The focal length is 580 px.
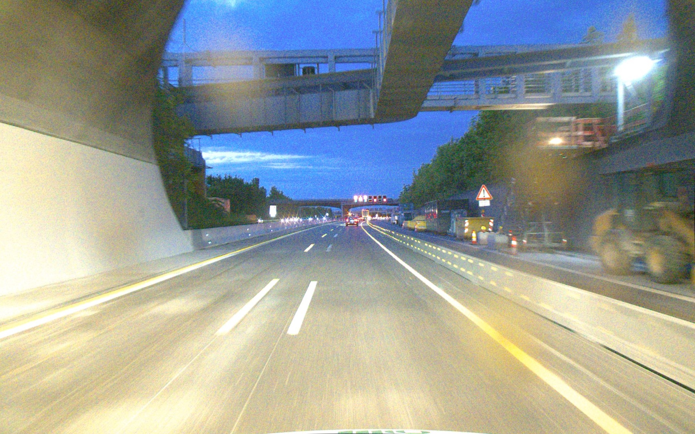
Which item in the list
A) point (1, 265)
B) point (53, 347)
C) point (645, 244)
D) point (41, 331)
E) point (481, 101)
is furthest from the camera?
point (481, 101)

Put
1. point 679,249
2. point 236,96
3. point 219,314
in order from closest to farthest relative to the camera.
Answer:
point 219,314 < point 679,249 < point 236,96

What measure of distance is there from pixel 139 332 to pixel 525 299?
6.11 m

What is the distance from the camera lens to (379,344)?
7.01 m

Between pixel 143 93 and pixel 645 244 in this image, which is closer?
pixel 645 244

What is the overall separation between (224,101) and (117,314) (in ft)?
60.9

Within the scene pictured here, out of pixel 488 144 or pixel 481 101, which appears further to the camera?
pixel 488 144

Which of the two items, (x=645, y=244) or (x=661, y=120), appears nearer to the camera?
(x=645, y=244)

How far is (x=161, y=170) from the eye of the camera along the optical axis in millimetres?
20183

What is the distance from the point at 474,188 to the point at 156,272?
3451 cm

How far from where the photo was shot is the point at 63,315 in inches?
350

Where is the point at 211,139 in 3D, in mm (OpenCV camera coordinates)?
(-6470, -3237, 26789)

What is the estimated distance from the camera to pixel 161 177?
20.2 metres

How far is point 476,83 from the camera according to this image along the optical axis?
29.2 m

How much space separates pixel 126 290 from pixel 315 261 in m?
8.43

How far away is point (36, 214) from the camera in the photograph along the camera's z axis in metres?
12.0

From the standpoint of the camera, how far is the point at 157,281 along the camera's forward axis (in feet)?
43.8

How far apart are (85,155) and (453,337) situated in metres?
10.4

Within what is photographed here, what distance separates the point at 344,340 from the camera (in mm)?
7201

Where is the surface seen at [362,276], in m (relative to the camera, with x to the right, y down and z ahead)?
(0.23, 1.52, 14.76)

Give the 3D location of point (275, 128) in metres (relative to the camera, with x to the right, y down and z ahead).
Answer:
(-3.30, -3.43, 24.77)

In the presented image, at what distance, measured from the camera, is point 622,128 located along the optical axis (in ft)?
71.1

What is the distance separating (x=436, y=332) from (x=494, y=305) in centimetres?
253
